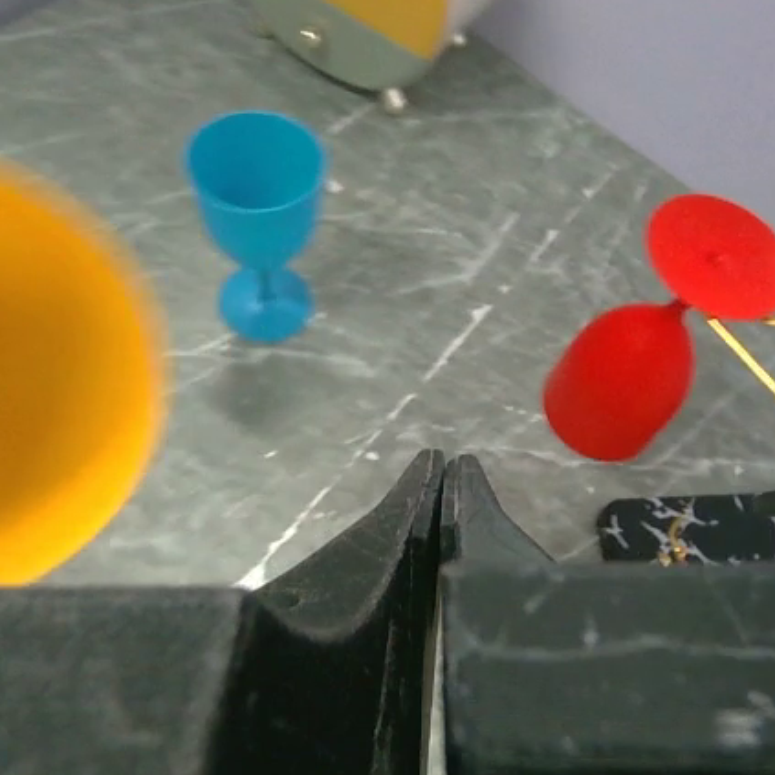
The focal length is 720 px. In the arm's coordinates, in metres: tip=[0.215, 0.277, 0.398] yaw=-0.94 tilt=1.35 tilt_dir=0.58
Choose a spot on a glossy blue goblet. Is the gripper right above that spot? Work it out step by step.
Glossy blue goblet: at (255, 165)
Going straight down, the gripper lands at: (360, 655)
Offset right in the picture ≈ -0.098 m
Offset up in the picture ≈ 0.296 m
Picture right, in the arm's axes = (cos(yaw), sin(yaw)) = (cos(-0.94), sin(-0.94)) = (0.590, -0.808)
Picture up, in the arm's axes = (-sin(yaw), cos(yaw)) = (0.808, 0.590)
Move = offset right × picture right + offset up × picture up = -0.098 × (0.590, -0.808) + 0.296 × (0.808, 0.590) = (0.181, 0.254) m
New position = tip + move = (0.215, 0.277) + (0.181, 0.254) = (0.396, 0.531) m
Distance to move = √(0.181² + 0.254²) = 0.312 m
Lined up (within 0.02 m)? 0.312 ≥ 0.02, so no
